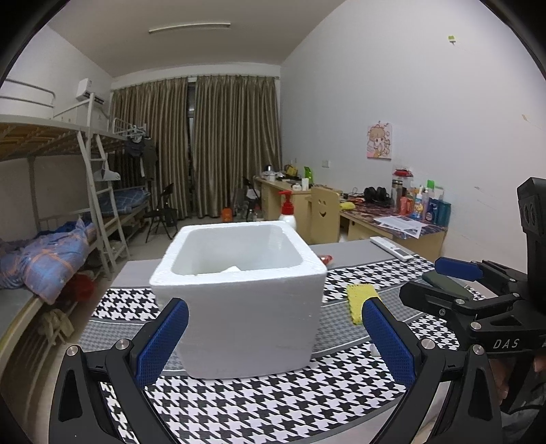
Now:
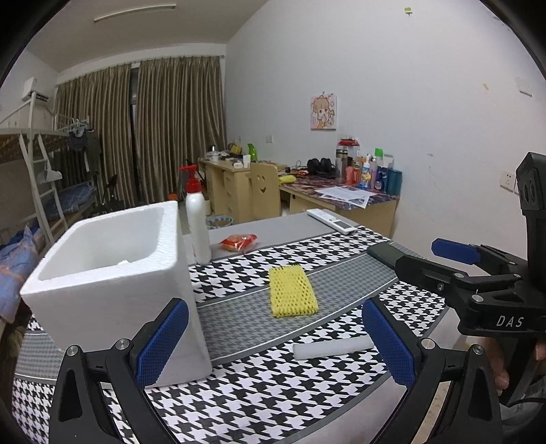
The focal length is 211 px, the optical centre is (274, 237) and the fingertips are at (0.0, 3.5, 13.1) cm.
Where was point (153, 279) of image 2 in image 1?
[311, 281]
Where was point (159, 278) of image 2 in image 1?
[314, 281]
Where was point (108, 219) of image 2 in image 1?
[221, 228]
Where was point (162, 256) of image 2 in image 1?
[313, 265]
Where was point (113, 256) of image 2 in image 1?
[221, 261]
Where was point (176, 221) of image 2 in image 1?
[301, 239]
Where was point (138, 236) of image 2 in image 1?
[247, 247]
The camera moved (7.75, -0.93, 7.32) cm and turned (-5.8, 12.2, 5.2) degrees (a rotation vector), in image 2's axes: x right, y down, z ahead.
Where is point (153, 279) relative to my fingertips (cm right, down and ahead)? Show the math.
Same point in image 1: (311, 281)
Lens distortion: too large to triangulate
Depth: about 12.4 cm
Right of the camera: about -8.2 cm
Down from the camera: about 2.9 cm
Offset = (right, down, depth) - fingertips = (-8.2, 2.9, 12.4) - (0.0, 3.5, 13.1) = (-8.2, -0.6, -0.7) cm
Between the fingers? no
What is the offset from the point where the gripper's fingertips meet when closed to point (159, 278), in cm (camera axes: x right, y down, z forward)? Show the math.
Same point in image 1: (314, 281)
Lens distortion: too large to triangulate
Depth: about 12.6 cm
Right of the camera: about -7.8 cm
Down from the camera: about 2.8 cm
Offset = (right, down, depth) - fingertips = (-7.8, 2.8, 12.6) - (0.0, 3.5, 13.1) = (-7.8, -0.7, -0.5) cm
Between the fingers? no
